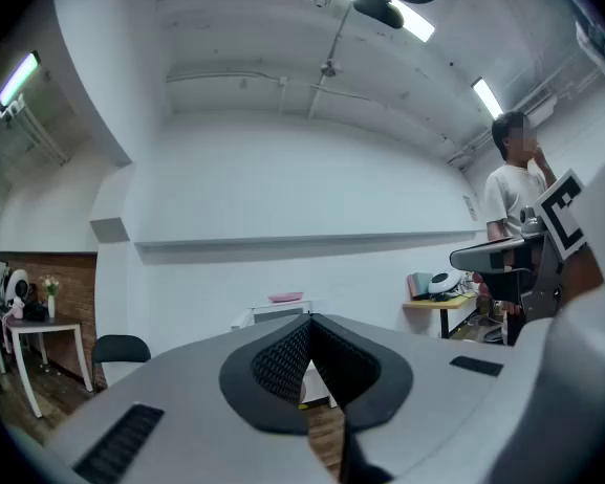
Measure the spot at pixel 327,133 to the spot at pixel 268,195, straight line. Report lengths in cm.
Roughly 120 cm
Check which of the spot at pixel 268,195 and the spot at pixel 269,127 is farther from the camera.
The spot at pixel 269,127
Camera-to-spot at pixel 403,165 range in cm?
Roughly 191 cm
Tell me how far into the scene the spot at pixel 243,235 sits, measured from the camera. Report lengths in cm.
Roughly 114 cm
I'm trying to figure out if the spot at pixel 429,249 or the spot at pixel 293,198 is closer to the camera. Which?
The spot at pixel 293,198
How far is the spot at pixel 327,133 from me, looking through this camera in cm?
Roughly 170 cm
